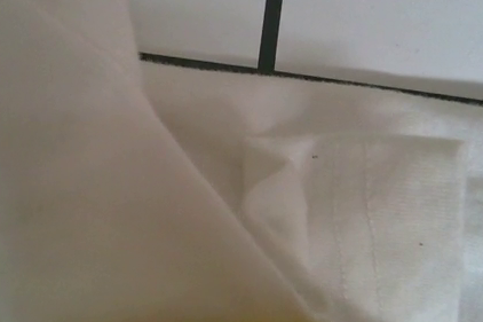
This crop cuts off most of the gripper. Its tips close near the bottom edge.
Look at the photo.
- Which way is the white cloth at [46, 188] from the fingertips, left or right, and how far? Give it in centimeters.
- 3.1 centimeters left
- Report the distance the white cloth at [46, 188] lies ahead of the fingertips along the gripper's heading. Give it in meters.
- 0.007 meters
